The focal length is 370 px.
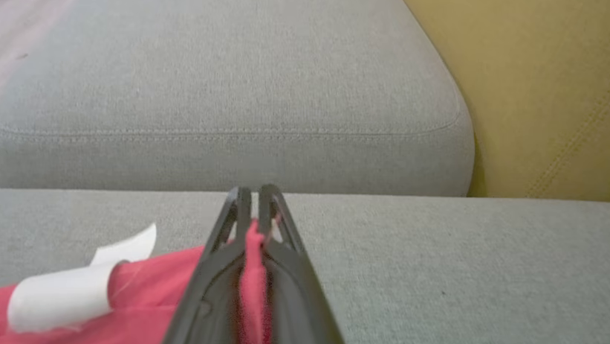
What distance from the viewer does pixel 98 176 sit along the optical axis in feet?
1.140

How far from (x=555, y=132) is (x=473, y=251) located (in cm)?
19.5

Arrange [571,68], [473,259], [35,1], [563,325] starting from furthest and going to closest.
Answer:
1. [35,1]
2. [571,68]
3. [473,259]
4. [563,325]

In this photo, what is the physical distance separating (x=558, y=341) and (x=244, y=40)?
1.243 ft

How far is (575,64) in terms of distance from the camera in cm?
33.9

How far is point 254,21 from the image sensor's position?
0.448 metres

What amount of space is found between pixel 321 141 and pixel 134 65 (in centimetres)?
22.1

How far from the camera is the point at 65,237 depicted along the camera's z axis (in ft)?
0.708

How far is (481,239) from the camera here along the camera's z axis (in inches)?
10.15

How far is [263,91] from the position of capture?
375 mm

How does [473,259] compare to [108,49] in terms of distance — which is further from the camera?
[108,49]

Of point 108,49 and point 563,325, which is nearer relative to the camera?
point 563,325

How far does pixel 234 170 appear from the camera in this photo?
363mm

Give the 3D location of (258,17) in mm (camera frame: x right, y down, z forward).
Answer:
(-59, -195, 457)

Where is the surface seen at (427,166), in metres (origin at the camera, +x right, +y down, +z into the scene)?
(0.124, -0.006, 0.400)

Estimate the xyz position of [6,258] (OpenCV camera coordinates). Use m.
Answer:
(-0.181, 0.053, 0.197)

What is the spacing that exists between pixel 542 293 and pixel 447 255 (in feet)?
0.172

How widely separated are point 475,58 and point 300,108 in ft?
0.770

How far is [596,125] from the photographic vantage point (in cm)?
34.4

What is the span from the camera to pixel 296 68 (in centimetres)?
40.0

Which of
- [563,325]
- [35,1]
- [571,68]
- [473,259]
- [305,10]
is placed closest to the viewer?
[563,325]

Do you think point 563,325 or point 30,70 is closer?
point 563,325

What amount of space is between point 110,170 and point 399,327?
299mm
